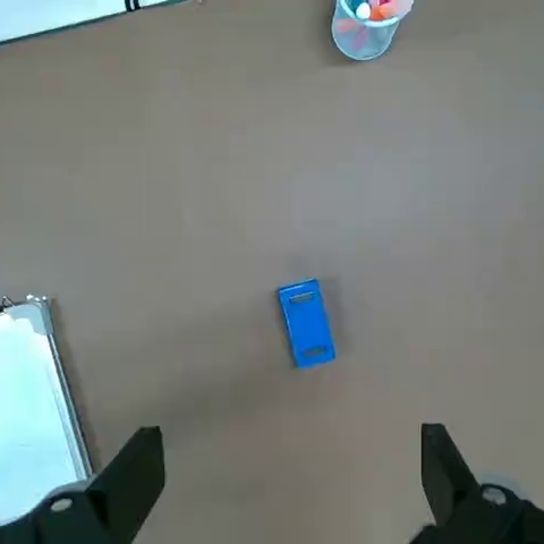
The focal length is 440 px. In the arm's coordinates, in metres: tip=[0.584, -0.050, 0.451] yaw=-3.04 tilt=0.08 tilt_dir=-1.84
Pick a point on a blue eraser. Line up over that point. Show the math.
Blue eraser: pixel (302, 300)
Going straight down, the gripper lands at: (305, 303)
Error right in the picture ≈ -0.004 m
Error up in the picture ≈ 0.003 m
Picture right, in the arm's axes = (cos(yaw), sin(yaw)) = (cos(-3.04), sin(-3.04)) = (-0.995, -0.101)
Picture up, in the arm's axes = (-sin(yaw), cos(yaw)) = (0.101, -0.995)
Move = error right × picture right + error up × picture up = -0.004 × (-0.995, -0.101) + 0.003 × (0.101, -0.995) = (0.004, -0.003) m
Target = tip + move = (0.584, -0.050) + (0.004, -0.003) = (0.588, -0.053) m
Length of the move = √(0.004² + (-0.003)²) = 0.005 m
Already lined up (within 0.02 m)? 0.005 < 0.02, so yes
